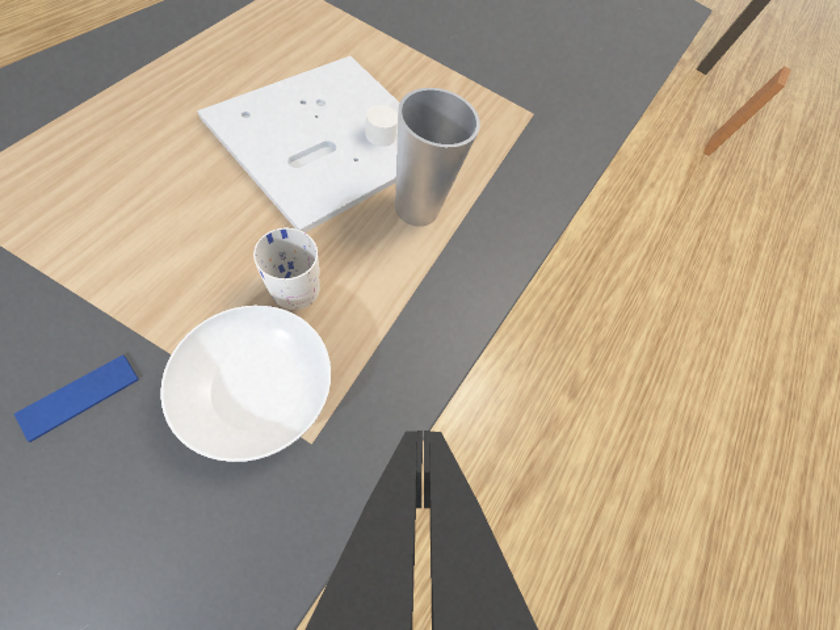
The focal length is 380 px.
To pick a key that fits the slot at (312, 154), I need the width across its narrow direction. 0.7 inches.
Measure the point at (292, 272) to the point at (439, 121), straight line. 7.6 inches.
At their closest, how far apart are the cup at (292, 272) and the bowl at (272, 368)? 0.5 inches.
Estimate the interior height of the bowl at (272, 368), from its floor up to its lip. 1.1 inches.
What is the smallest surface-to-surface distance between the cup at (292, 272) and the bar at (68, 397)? 4.6 inches.
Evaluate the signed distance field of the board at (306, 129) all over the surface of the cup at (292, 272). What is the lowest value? 1.5 inches.
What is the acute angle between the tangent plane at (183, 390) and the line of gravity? 42°.
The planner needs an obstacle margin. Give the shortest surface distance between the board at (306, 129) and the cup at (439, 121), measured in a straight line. 0.6 inches.
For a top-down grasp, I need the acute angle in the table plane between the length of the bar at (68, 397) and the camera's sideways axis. 40°.
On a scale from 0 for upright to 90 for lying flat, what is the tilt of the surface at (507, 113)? 90°.
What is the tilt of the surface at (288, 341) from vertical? 58°.
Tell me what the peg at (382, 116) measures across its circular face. 1.4 inches.
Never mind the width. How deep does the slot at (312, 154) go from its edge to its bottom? 0.3 inches.
